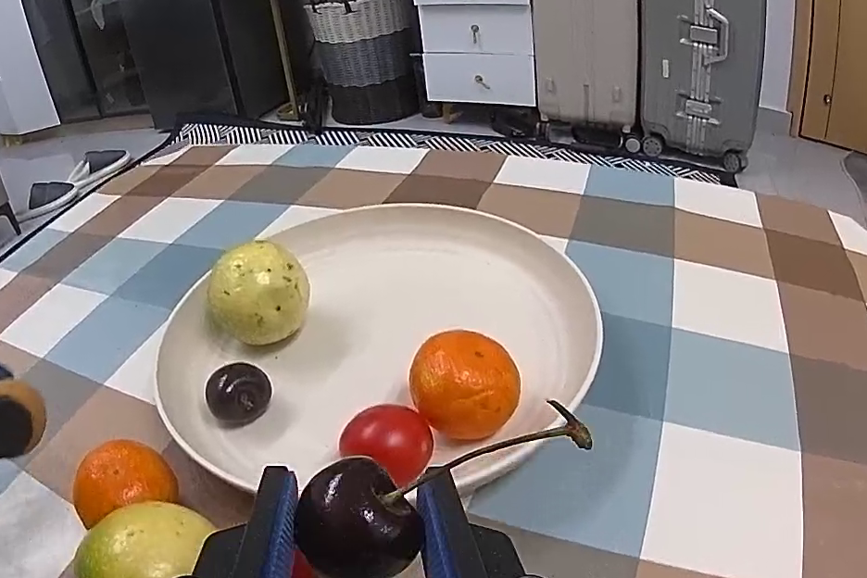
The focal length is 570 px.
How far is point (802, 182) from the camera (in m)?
1.552
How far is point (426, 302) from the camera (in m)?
0.315
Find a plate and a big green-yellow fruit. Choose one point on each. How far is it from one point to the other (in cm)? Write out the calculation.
Plate: pixel (397, 271), depth ≈ 33.9 cm
Big green-yellow fruit: pixel (150, 544), depth ≈ 16.8 cm
Difference in the image plane ≈ 14.2 cm
Depth difference = 33.9 - 16.8 = 17.1 cm
Total distance = √(difference in the image plane² + depth difference²) = √(14.2² + 17.1²) = 22.2 cm
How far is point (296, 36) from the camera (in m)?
2.207
